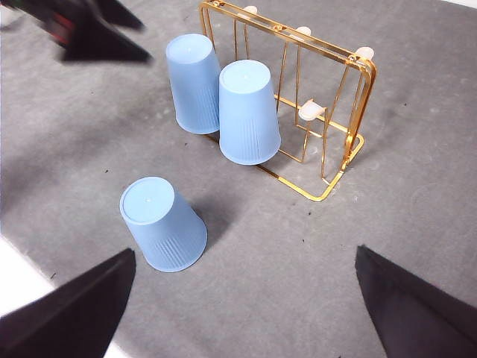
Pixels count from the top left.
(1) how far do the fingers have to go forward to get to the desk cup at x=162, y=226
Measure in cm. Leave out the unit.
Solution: 19.2
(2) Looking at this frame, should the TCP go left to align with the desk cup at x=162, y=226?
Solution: Yes
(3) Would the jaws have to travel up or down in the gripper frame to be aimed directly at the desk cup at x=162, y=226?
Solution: down
